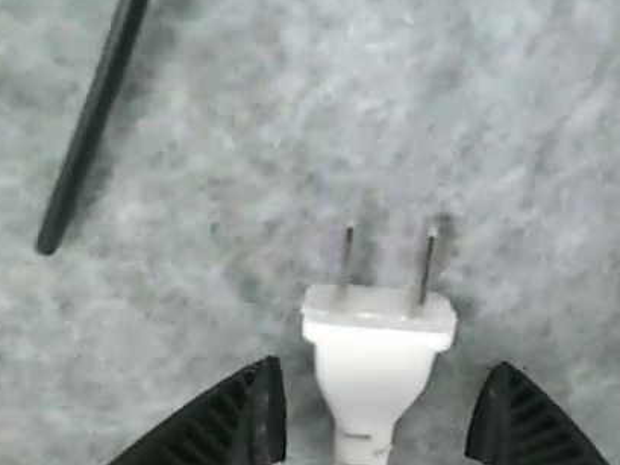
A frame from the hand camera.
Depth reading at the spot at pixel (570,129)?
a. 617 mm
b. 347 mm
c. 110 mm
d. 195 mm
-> c.
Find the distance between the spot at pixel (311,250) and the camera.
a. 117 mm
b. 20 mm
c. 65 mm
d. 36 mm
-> a.
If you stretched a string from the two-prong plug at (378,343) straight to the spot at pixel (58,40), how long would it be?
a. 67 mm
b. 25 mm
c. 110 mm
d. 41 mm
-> a.
